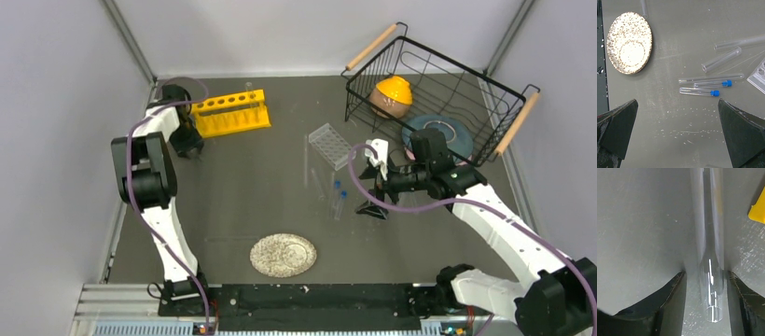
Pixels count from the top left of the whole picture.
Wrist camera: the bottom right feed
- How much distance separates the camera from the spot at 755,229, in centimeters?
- 12 cm or so.
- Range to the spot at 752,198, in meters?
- 0.11 m.
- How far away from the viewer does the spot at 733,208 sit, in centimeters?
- Looks like 12 cm.
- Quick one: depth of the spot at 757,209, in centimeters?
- I'd estimate 11 cm.
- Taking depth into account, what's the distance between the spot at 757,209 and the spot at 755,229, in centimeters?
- My estimate is 2 cm.
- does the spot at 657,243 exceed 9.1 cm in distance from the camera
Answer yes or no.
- Yes.
